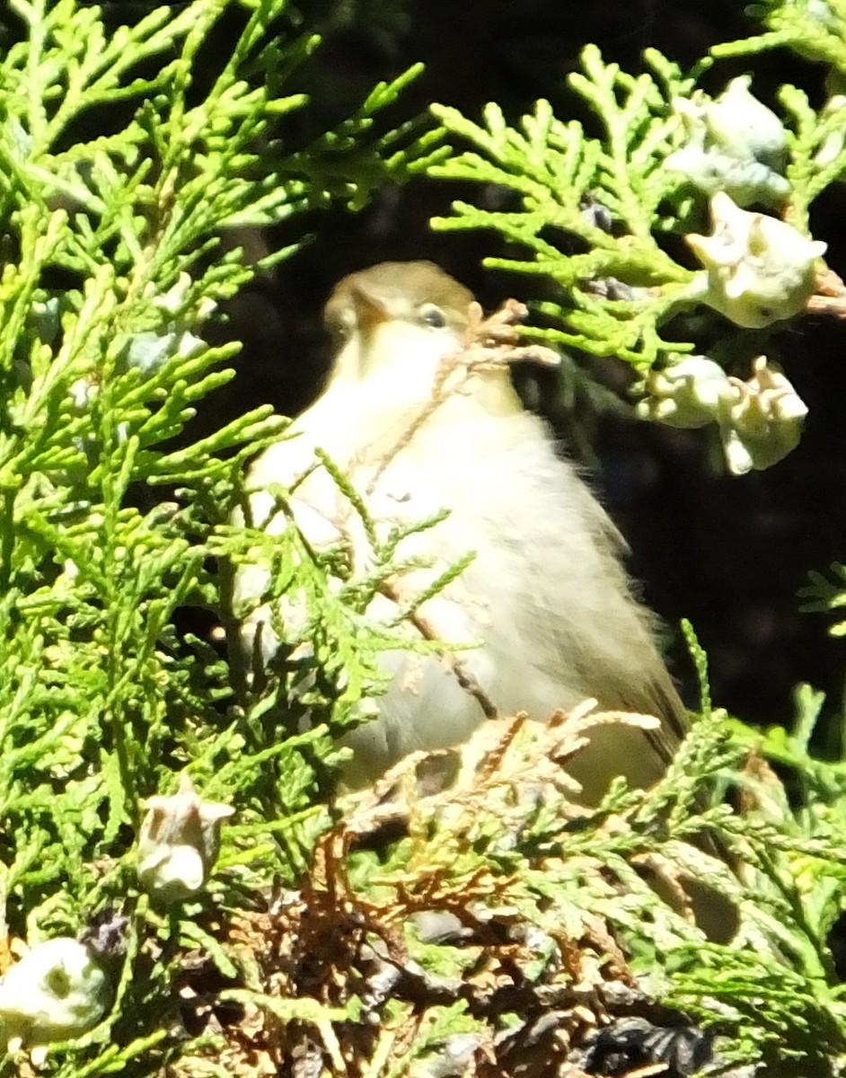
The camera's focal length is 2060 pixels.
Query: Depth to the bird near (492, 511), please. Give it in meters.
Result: approx. 0.267m
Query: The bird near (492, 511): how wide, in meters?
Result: approx. 0.050m
